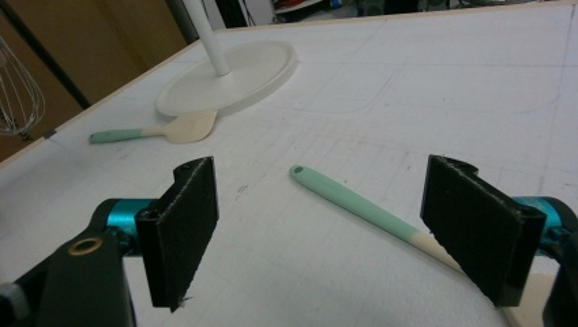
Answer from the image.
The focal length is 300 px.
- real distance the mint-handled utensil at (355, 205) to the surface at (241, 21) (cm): 148.9
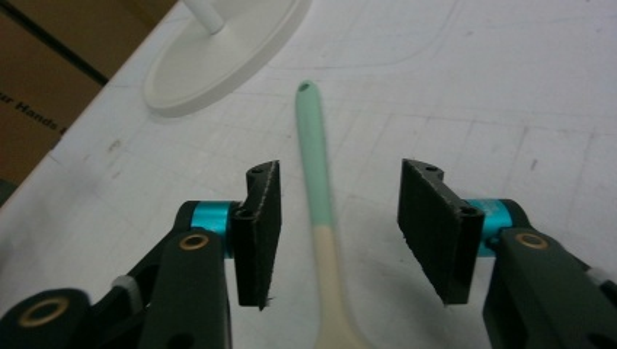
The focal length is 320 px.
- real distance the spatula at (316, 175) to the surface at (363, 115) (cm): 4.1
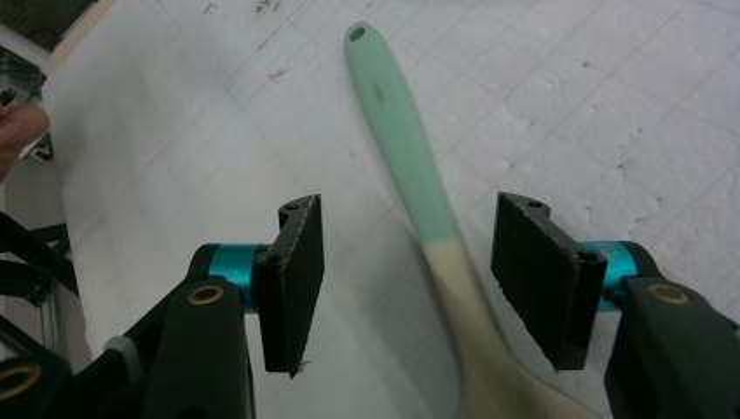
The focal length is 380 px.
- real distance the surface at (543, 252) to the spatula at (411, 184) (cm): 5.8
